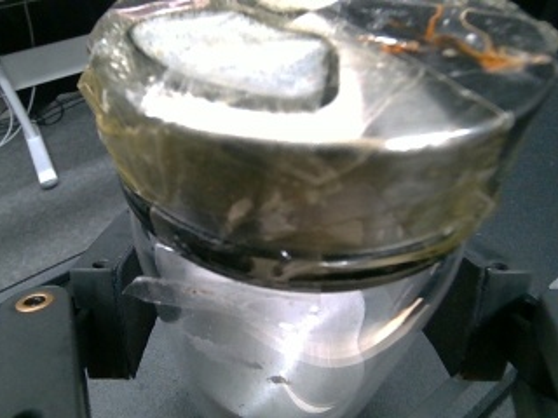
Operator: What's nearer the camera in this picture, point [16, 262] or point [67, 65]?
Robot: Looks like point [16, 262].
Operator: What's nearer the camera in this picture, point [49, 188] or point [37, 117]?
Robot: Looks like point [49, 188].
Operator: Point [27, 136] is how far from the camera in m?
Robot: I'd say 1.50 m.
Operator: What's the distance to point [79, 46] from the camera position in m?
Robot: About 1.44 m from the camera.
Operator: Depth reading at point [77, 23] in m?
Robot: Depth: 1.43 m.
